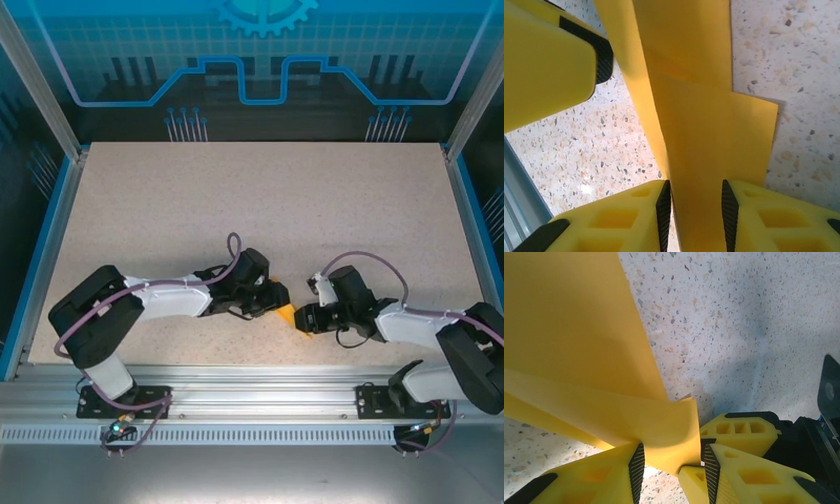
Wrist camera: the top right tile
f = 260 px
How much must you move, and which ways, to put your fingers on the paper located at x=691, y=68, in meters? 0.002 metres to the left, 0.037 metres up and 0.030 metres forward to get there.
